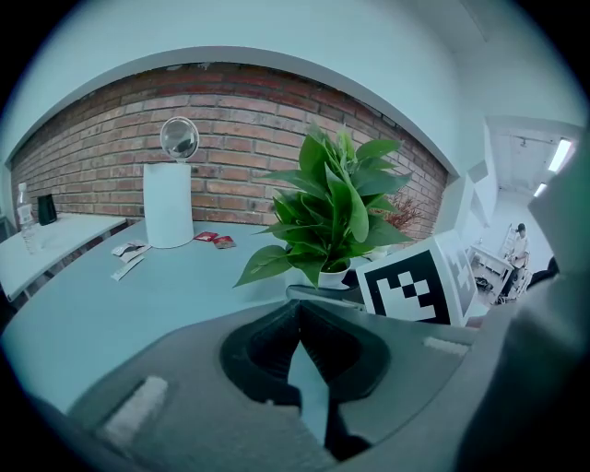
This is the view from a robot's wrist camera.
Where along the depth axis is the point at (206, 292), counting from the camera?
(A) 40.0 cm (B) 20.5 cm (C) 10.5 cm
(B) 20.5 cm
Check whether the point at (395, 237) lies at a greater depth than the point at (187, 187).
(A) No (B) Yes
(A) No
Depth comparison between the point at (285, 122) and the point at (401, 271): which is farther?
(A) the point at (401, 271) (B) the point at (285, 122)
(B) the point at (285, 122)
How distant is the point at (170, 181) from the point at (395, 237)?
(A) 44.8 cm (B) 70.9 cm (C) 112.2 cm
(A) 44.8 cm
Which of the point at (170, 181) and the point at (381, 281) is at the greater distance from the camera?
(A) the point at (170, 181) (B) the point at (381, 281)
(A) the point at (170, 181)
